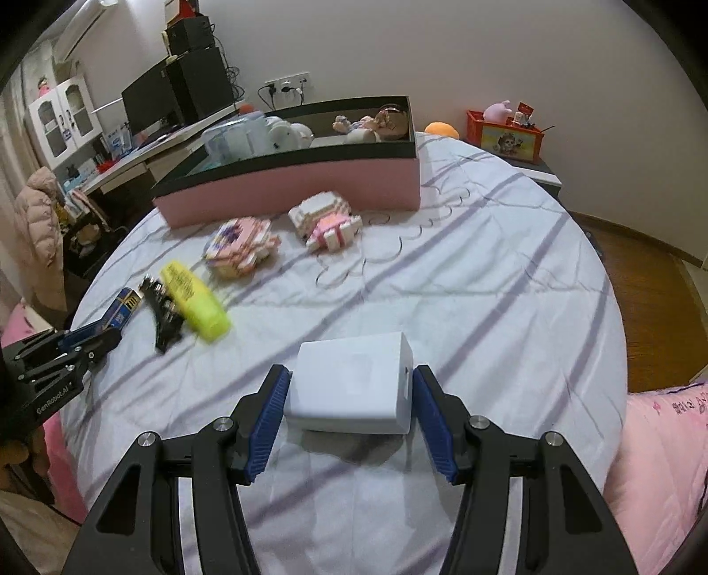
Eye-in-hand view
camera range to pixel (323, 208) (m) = 0.186
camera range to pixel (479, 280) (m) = 0.152
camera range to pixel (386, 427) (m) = 0.095
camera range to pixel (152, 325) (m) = 0.172
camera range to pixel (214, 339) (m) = 0.157
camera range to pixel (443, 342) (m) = 0.132
